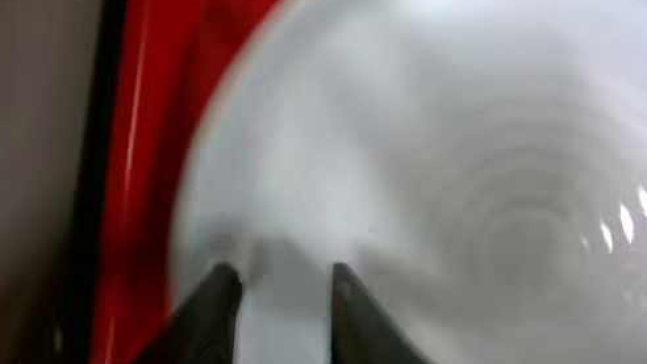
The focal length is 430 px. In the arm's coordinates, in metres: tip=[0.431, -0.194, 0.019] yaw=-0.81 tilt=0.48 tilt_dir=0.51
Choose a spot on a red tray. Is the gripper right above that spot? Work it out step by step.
Red tray: pixel (146, 26)
Going straight down, the gripper lands at: (272, 262)
Offset right in the image ≈ -0.033 m
Offset up in the image ≈ 0.060 m
Image right, in the arm's axes = (cos(yaw), sin(yaw)) = (cos(-0.81), sin(-0.81)) = (0.689, -0.724)
Image up, in the arm's axes = (-sin(yaw), cos(yaw)) = (0.724, 0.689)
Move = offset right · image right + offset up · image up = -0.033 · (0.689, -0.724) + 0.060 · (0.724, 0.689) = (0.021, 0.065) m
Target = tip + move = (0.431, -0.194) + (0.021, 0.065) = (0.452, -0.129) m
Length of the move = √(0.021² + 0.065²) = 0.068 m
Lined up (within 0.02 m)? 0.068 ≥ 0.02, so no
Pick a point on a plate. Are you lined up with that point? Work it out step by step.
Plate: pixel (457, 132)
Going straight down, the gripper lands at: (272, 262)
Offset right in the image ≈ 0.051 m
Offset up in the image ≈ 0.034 m
Image right, in the arm's axes = (cos(yaw), sin(yaw)) = (cos(-0.81), sin(-0.81)) = (0.689, -0.724)
Image up, in the arm's axes = (-sin(yaw), cos(yaw)) = (0.724, 0.689)
Move = offset right · image right + offset up · image up = 0.051 · (0.689, -0.724) + 0.034 · (0.724, 0.689) = (0.060, -0.013) m
Target = tip + move = (0.431, -0.194) + (0.060, -0.013) = (0.491, -0.207) m
Length of the move = √(0.060² + (-0.013)²) = 0.061 m
Lined up (within 0.02 m)? 0.061 ≥ 0.02, so no
